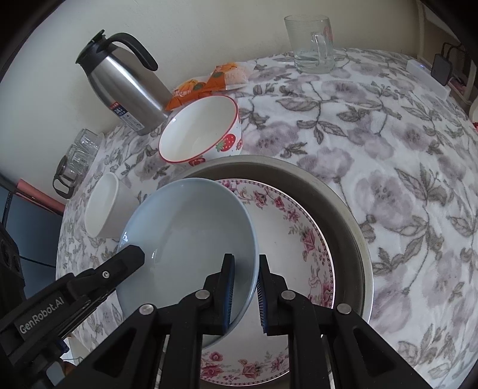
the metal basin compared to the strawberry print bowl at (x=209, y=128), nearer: The metal basin
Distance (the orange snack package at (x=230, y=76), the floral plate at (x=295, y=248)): 30.3 cm
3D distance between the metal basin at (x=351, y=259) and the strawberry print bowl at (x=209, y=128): 25.2 cm
